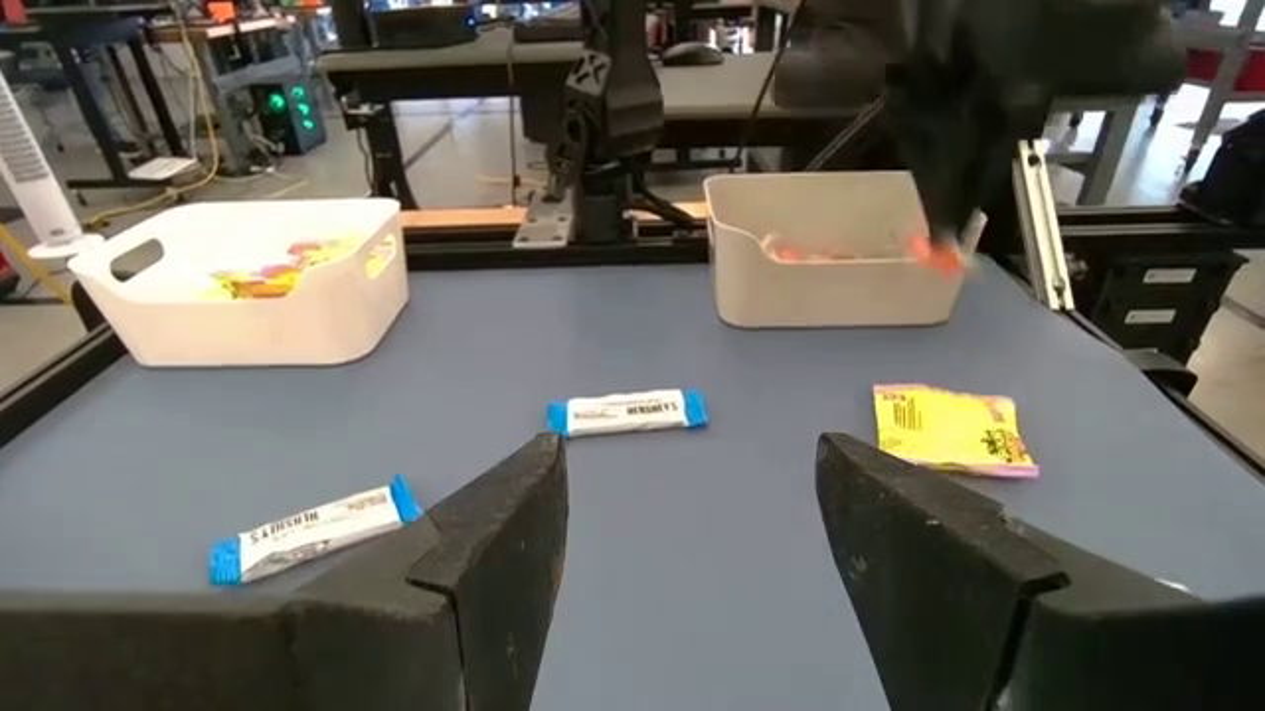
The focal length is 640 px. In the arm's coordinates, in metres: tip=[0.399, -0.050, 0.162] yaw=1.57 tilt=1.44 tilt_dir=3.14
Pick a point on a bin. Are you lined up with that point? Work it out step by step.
Bin: at (831, 297)
Spot straight below the gripper: below the picture
Gap right in the picture ≈ 0.126 m
Gap up in the picture ≈ 0.344 m
Picture right, in the arm's axes = (cos(yaw), sin(yaw)) = (cos(1.57), sin(1.57)) = (0.001, 1.000)
Picture up, in the arm's axes = (-sin(yaw), cos(yaw)) = (-1.000, 0.001)
Move = gap right × picture right + gap up × picture up = 0.126 × (0.001, 1.000) + 0.344 × (-1.000, 0.001) = (-0.344, 0.126) m
New position = tip + move = (0.399, -0.050) + (-0.344, 0.126) = (0.055, 0.076) m
Length of the move = √((-0.344)² + 0.126²) = 0.366 m
Lined up (within 0.02 m)? 0.366 ≥ 0.02, so no
